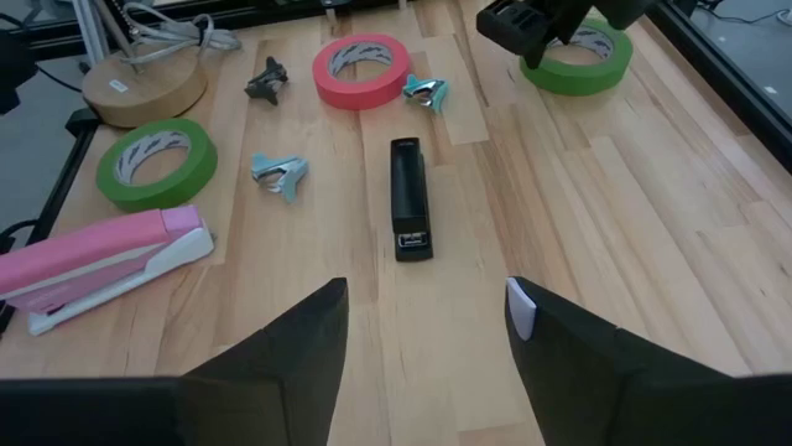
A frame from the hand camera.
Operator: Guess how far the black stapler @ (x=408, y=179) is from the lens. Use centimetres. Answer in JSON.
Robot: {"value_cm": 35.1}
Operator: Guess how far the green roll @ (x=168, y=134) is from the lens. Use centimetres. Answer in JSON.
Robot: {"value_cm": 45.6}
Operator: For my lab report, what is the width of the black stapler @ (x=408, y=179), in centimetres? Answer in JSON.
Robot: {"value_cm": 2.9}
